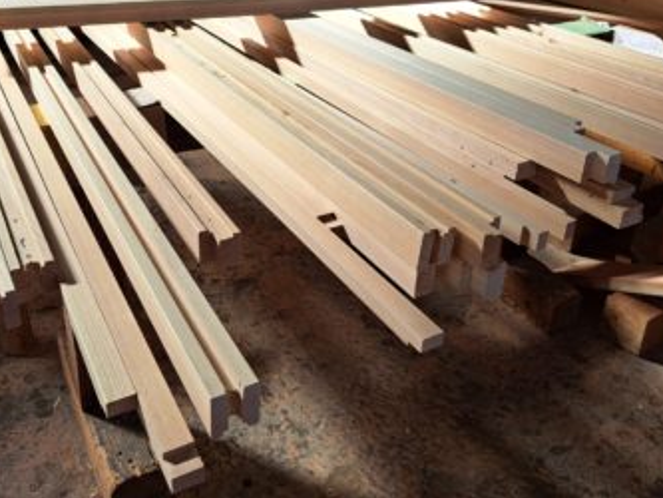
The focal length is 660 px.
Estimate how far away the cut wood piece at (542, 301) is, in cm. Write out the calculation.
Edge pixels: (503, 280), (578, 317)
Real size ≈ 27.4 cm
Size in pixels = √((578 − 503)² + (317 − 280)²) = 84 px
Distance from the camera = focal length × real size ÷ size in pixels = 660 × 27.4 ÷ 84 = 215.3 cm
